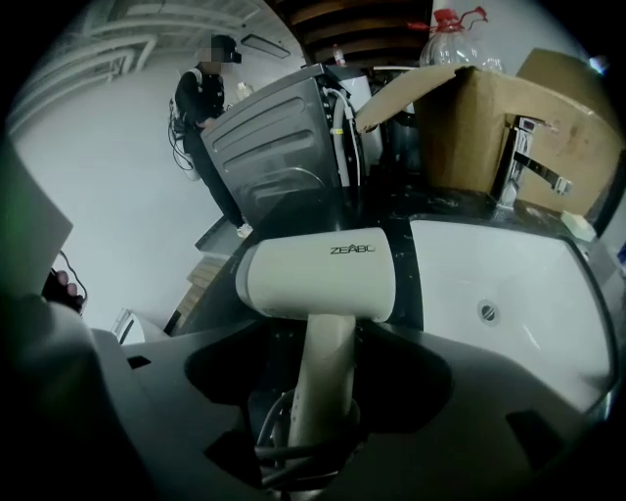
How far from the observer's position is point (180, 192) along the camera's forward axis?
128.4cm

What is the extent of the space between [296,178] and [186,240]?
1.664 metres

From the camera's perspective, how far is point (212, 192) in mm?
917

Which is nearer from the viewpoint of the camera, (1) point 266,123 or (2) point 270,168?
(1) point 266,123

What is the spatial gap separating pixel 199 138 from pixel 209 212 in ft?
3.797

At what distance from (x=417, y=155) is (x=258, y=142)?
1232 millimetres

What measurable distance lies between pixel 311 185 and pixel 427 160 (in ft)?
1.482

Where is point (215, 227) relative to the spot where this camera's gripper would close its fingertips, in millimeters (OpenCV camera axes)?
(-1302, -346, 1644)

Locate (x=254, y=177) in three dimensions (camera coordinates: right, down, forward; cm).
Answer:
(-23.1, -28.0, 52.2)

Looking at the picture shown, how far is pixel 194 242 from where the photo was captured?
4.815 ft

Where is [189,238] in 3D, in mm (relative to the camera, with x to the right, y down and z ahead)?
(-1442, -130, 1412)

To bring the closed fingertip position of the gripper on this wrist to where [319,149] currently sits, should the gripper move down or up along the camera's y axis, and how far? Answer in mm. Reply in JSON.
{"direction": "up", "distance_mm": 349}

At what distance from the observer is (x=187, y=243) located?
138.5 cm

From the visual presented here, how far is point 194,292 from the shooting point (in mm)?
1276

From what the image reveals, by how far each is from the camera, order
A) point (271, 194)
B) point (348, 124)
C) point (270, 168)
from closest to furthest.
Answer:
point (348, 124), point (270, 168), point (271, 194)

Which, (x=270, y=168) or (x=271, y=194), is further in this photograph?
(x=271, y=194)

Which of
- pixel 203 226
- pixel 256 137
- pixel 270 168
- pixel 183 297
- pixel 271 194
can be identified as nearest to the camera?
pixel 256 137

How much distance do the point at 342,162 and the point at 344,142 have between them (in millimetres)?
60

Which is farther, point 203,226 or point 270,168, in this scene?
point 203,226

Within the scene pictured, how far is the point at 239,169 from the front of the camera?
512mm

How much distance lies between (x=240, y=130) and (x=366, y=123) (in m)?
0.420

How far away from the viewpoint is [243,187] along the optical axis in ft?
1.881

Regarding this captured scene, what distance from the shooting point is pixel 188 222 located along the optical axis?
140.1cm

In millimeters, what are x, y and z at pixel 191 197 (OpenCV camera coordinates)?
(-1466, -625, 1415)

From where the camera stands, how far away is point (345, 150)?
38.2cm

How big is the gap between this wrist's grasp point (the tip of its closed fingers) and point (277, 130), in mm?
502

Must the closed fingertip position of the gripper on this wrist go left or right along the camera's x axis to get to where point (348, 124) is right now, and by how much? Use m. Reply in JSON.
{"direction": "right", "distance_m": 0.107}
